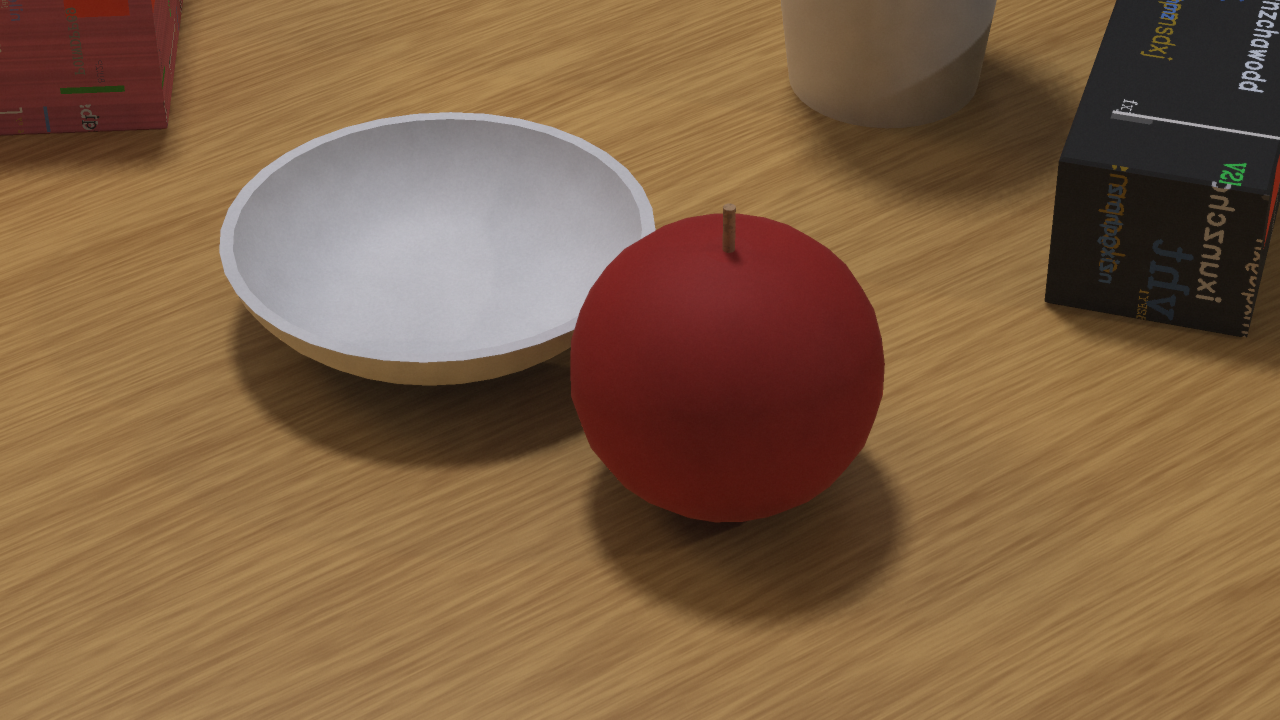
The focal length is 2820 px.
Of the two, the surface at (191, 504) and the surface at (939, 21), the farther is the surface at (939, 21).
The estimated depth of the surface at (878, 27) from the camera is 26.9 inches.
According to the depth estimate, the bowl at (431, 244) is 25.9 inches from the camera.
